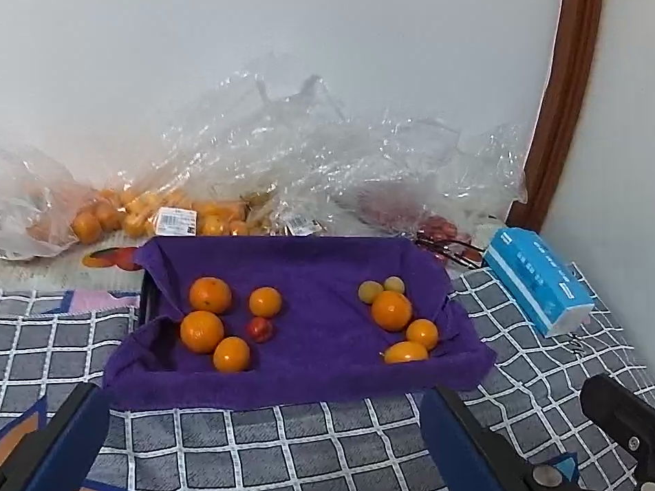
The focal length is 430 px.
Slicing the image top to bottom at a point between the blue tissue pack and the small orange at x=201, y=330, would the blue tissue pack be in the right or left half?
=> Right
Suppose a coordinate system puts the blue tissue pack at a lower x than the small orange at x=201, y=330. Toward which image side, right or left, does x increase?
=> Left
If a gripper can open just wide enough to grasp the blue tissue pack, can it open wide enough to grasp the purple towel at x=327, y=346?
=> No
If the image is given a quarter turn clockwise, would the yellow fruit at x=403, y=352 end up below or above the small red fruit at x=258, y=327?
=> Below
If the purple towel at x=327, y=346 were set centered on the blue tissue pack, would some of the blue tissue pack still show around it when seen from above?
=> No
